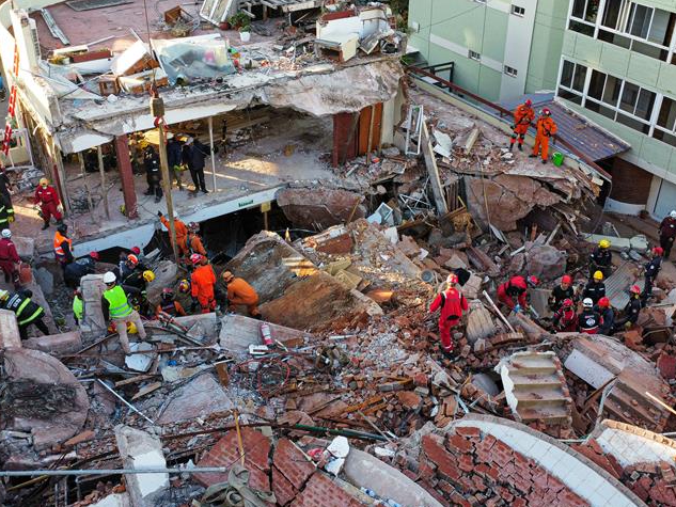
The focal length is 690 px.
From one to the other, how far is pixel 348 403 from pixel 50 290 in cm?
734

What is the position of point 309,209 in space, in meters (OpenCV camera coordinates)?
(-0.68, -1.05, 16.64)

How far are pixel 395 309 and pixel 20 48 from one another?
9768mm

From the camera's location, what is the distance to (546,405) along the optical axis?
33.2 feet

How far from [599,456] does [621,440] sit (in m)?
0.40

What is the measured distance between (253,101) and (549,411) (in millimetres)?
9395

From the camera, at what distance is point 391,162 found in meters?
18.0

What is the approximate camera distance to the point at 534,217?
18.0m

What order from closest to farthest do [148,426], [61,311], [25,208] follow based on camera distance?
[148,426] → [61,311] → [25,208]

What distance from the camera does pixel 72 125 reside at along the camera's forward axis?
1365 centimetres

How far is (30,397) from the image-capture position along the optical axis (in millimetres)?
9217

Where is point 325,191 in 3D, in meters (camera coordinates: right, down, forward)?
(-0.30, -1.50, 16.69)

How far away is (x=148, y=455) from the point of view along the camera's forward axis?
771 centimetres

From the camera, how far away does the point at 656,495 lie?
750 centimetres

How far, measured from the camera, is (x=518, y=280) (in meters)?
13.4

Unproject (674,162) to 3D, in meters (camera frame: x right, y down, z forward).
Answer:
(9.41, -2.54, 18.95)

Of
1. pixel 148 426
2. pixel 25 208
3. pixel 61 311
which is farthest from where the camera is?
pixel 25 208

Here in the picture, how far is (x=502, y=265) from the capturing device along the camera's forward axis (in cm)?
1662

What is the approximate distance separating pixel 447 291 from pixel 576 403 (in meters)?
2.65

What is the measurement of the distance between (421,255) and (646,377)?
5640mm

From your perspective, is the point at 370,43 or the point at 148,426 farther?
the point at 370,43

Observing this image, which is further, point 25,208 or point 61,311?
point 25,208
